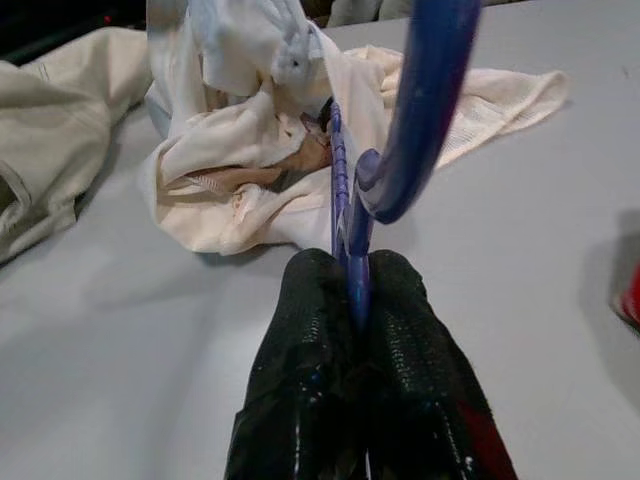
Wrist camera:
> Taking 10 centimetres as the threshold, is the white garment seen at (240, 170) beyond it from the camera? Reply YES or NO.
YES
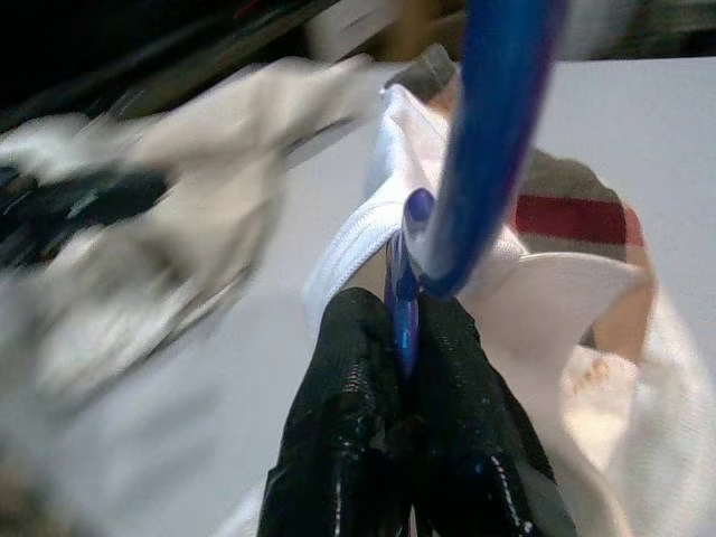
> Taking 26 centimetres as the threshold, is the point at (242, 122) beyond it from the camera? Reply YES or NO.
YES
